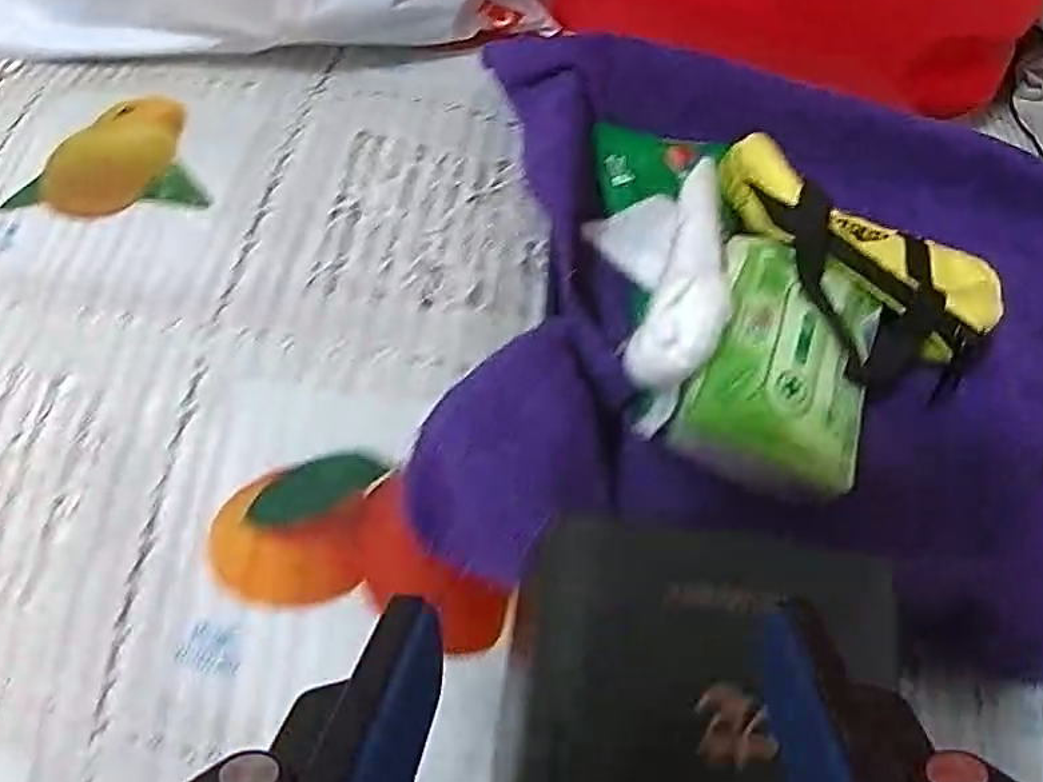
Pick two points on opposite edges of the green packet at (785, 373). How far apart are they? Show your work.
Physical size: about 5.6 cm
Endpoints: (732, 479), (818, 309)
Size in pixels = sqrt((818 - 732)^2 + (479 - 309)^2) = 191 px
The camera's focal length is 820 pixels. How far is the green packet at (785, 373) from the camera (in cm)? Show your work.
Depth = focal length * physical size / size in pixels = 820 * 5.6 / 191 = 24.0 cm
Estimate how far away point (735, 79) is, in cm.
29.8
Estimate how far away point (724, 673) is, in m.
0.148
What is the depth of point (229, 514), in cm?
20.3
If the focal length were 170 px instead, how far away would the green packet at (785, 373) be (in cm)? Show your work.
Depth = focal length * physical size / size in pixels = 170 * 5.6 / 191 = 5.0 cm
